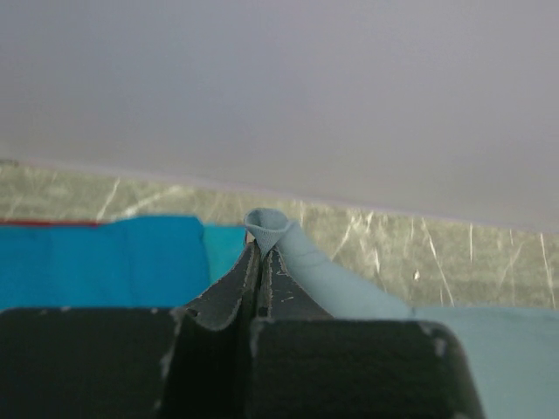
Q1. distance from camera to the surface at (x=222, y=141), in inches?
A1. 14.1 in

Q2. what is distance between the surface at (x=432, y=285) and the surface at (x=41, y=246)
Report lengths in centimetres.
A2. 44.5 cm

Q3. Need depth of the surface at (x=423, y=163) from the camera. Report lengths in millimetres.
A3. 396 mm

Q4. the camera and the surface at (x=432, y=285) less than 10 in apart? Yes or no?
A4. no

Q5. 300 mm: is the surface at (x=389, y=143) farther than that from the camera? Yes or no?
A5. yes

